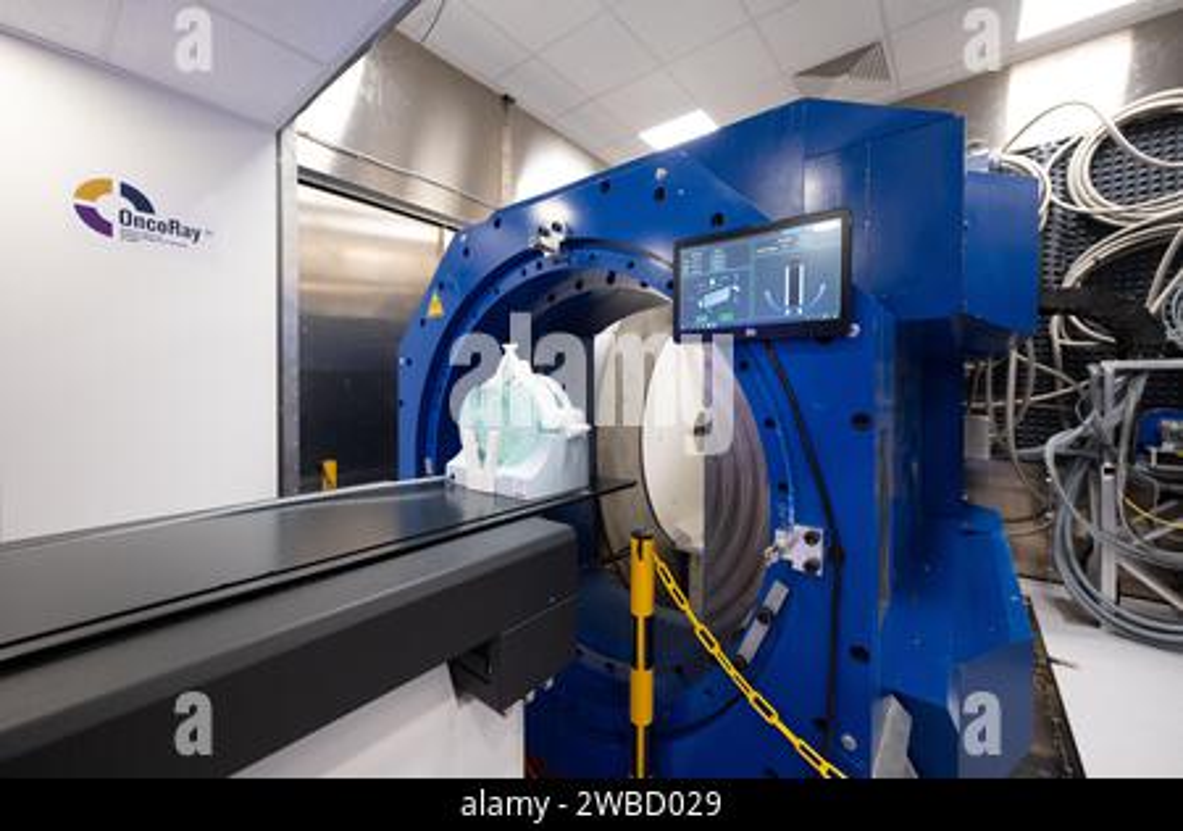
Between pixel (35, 38) and the yellow bollard post at (642, 648), the one that lies farther from the camera is pixel (35, 38).
In this image, the depth of the yellow chain is roughly six feet.
Relative to the camera, the flat panel monitor sits at a depth of five feet.
